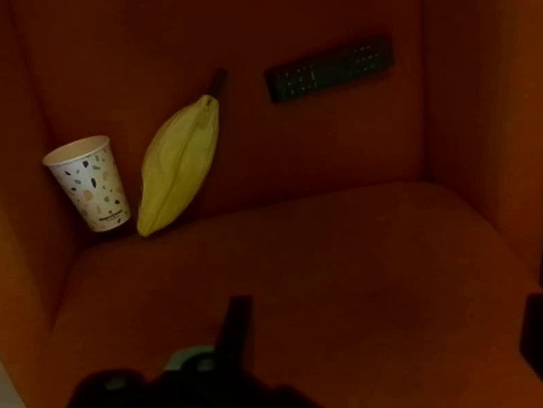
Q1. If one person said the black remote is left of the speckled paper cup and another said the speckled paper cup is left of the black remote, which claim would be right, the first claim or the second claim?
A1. the second claim

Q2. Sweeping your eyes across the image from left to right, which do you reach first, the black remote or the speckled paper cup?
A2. the speckled paper cup

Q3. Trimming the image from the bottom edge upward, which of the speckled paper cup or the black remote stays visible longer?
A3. the black remote

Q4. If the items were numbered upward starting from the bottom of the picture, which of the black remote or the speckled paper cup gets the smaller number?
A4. the speckled paper cup

